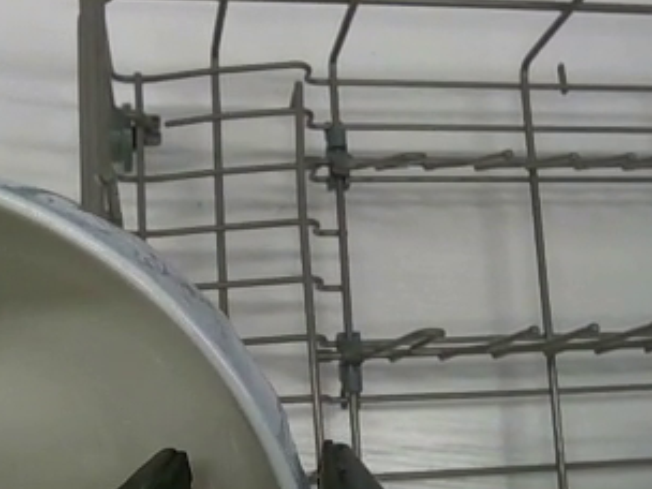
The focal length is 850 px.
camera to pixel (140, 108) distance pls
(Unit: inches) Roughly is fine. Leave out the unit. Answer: 18
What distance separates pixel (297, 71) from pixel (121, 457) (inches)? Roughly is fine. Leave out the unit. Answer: 14
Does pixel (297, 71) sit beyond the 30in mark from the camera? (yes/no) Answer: no
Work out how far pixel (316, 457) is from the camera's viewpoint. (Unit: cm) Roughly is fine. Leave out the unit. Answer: 43
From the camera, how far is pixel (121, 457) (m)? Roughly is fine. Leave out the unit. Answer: 0.16
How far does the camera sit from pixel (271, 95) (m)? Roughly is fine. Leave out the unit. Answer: 0.49
